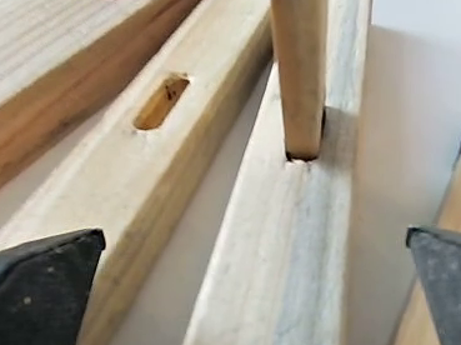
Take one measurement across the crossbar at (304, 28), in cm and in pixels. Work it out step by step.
Actual span ≈ 1.1 cm
Opposite edges: (271, 28), (326, 28)
Span in the image = 326 − 271 = 55 px
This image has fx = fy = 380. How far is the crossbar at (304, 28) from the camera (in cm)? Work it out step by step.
Depth = focal length × actual span / span in the image = 380 × 1.1 / 55 = 7.6 cm
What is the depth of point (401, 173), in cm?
14.1
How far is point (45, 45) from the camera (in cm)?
14.0
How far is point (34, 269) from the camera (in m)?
0.071
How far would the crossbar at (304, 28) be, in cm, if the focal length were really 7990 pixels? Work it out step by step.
Depth = focal length × actual span / span in the image = 7990 × 1.1 / 55 = 159.8 cm
